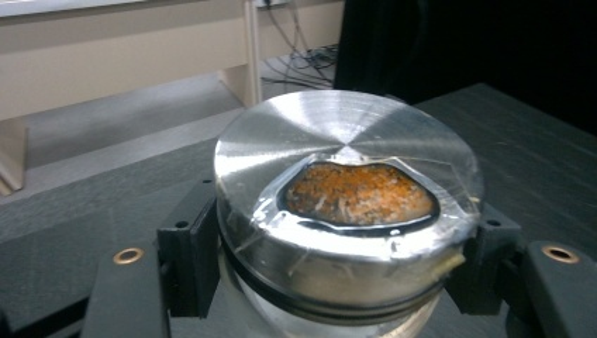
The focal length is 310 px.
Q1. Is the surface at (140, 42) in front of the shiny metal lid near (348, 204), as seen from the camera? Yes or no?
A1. no

